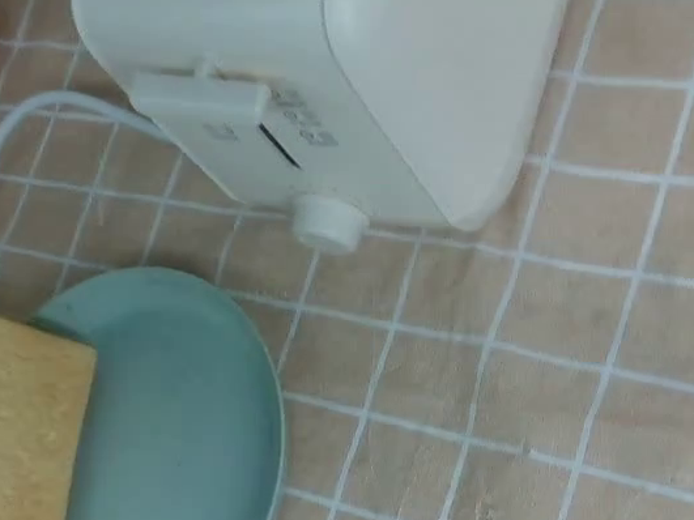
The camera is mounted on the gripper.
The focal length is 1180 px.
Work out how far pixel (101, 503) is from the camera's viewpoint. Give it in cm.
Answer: about 53.8 cm
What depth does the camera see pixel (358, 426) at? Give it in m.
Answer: about 0.496 m
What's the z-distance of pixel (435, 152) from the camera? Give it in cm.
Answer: about 43.2 cm
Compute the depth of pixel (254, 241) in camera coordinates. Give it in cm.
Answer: about 56.0 cm
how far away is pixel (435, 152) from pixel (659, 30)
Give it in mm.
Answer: about 135 mm
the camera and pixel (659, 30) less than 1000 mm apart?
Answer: yes
